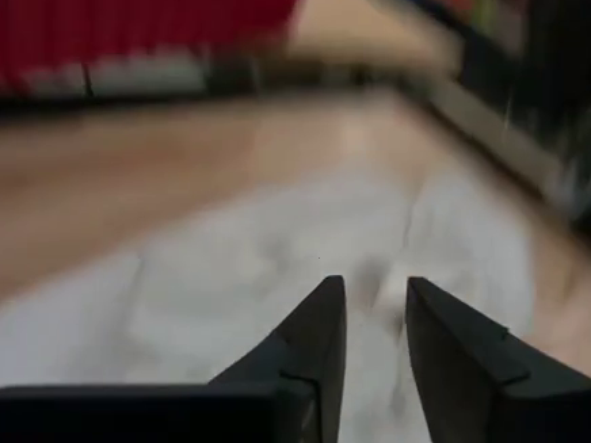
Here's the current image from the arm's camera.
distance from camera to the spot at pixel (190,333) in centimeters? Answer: Roughly 28.2 centimetres from the viewpoint.
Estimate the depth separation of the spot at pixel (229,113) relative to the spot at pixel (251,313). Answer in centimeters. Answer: Approximately 18.1 centimetres.
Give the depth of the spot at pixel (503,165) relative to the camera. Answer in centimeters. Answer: Close to 65.2 centimetres.
